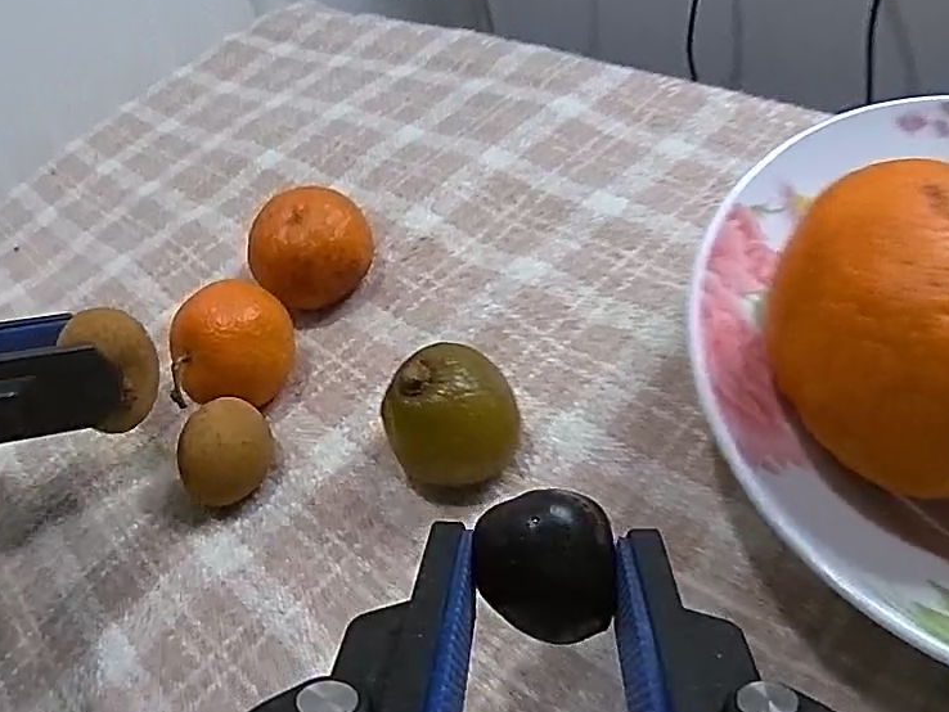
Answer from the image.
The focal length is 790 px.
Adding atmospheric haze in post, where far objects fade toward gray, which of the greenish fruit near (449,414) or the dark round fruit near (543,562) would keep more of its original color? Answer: the dark round fruit
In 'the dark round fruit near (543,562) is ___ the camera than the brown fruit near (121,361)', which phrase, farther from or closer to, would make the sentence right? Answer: closer to
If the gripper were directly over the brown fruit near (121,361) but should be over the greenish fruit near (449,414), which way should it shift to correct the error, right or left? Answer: right
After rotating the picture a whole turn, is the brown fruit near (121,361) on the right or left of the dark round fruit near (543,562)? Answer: left
